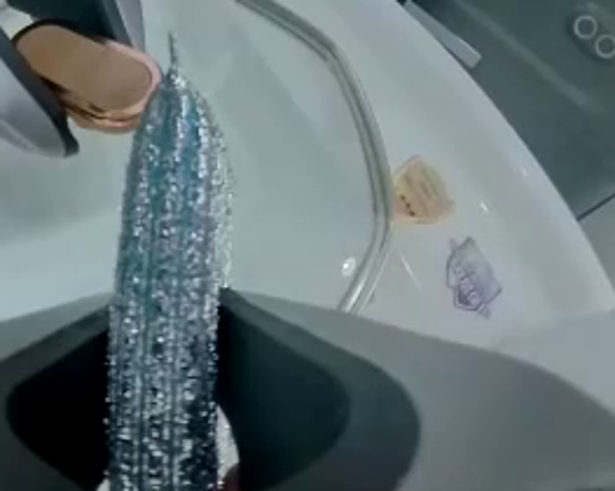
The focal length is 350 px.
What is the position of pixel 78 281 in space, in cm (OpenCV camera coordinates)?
(-11.6, 2.6, 16.5)

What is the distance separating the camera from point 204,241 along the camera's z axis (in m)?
0.081

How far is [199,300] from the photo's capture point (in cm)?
8.1

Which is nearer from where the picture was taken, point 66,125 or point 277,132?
point 66,125

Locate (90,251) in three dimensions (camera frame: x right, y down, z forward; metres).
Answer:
(-0.114, 0.010, 0.169)

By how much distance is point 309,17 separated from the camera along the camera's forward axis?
0.758 feet

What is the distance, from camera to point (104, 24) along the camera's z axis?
108mm

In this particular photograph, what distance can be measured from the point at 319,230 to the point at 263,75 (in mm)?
108

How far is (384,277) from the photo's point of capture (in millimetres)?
204

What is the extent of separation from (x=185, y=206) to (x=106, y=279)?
0.122 meters

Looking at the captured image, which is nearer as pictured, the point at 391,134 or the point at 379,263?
the point at 379,263

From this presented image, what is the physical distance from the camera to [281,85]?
0.215 meters

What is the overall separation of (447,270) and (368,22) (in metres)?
0.178

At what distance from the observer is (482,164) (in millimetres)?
230

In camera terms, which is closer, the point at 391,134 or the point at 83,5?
the point at 83,5

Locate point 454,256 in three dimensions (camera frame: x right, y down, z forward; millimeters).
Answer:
(86, 9, 220)

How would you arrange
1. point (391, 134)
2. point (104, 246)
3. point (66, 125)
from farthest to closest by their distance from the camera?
point (391, 134) > point (104, 246) > point (66, 125)

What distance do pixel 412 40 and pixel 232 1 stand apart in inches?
5.46

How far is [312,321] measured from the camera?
0.320 ft

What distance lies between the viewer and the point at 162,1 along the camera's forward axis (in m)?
0.201

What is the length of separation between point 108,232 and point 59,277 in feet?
0.120

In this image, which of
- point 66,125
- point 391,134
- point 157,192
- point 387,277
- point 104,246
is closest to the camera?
point 157,192
